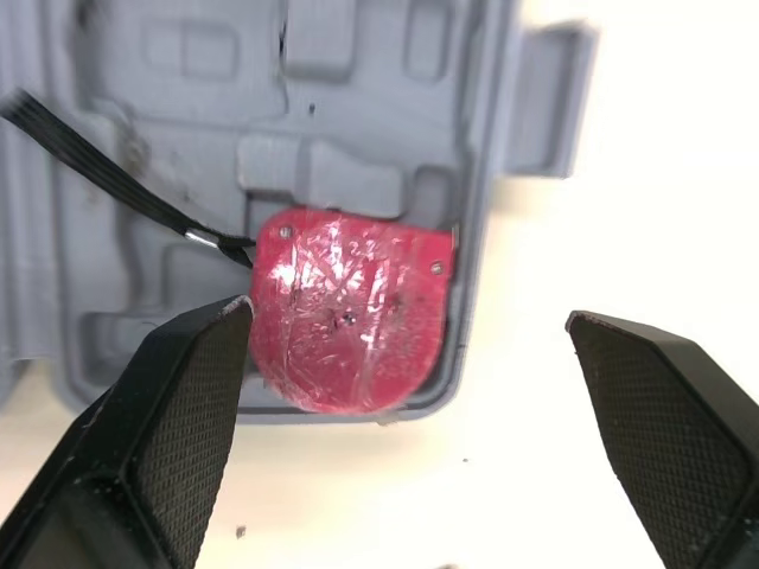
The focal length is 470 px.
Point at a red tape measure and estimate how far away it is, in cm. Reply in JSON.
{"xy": [344, 308], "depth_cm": 13.2}
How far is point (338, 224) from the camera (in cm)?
13.0
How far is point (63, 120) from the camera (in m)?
0.115
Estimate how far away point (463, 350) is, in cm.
15.1
